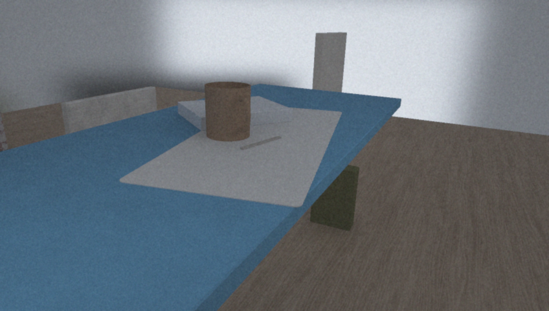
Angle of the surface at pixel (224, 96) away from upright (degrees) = 0
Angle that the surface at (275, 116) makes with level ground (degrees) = 90
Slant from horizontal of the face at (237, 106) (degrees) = 89
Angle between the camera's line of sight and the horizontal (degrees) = 19
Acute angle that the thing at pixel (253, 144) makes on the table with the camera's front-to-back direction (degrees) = 40
